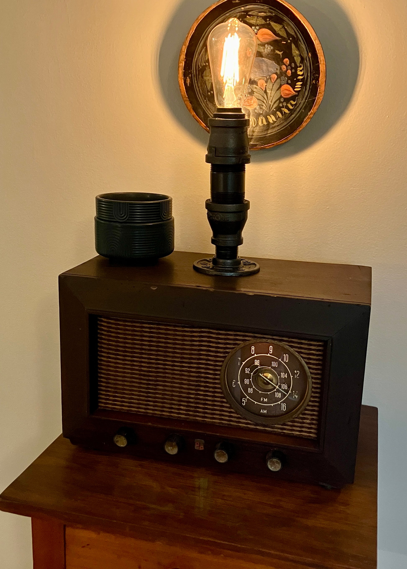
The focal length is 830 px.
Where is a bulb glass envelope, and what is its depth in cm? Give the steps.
Pixel: (232, 61)
Edge pixels: (228, 107), (234, 17)
Size in pixels = sqrt((234 - 228)**2 + (107 - 17)**2) = 90 px
True size ~ 12.2 cm
Depth = focal length * true size / size in pixels = 830 * 12.2 / 90 = 112.5 cm
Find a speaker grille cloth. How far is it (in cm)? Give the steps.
Pixel: (187, 373)
Edge pixels: (98, 358), (320, 395)
Size in pixels = sqrt((320 - 98)**2 + (395 - 358)**2) = 225 px
True size ~ 30.2 cm
Depth = focal length * true size / size in pixels = 830 * 30.2 / 225 = 111.4 cm
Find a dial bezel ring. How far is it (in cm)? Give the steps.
Pixel: (248, 413)
Edge pixels: (222, 364), (304, 407)
Size in pixels = sqrt((304 - 222)**2 + (407 - 364)**2) = 93 px
True size ~ 12.2 cm
Depth = focal length * true size / size in pixels = 830 * 12.2 / 93 = 108.9 cm
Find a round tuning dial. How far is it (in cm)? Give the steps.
Pixel: (266, 382)
Edge pixels: (225, 361), (308, 402)
Size in pixels = sqrt((308 - 225)**2 + (402 - 361)**2) = 93 px
True size ~ 12.1 cm
Depth = focal length * true size / size in pixels = 830 * 12.1 / 93 = 108.0 cm
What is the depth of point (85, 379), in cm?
113.2
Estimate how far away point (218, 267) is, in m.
1.143
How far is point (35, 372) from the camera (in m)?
1.469
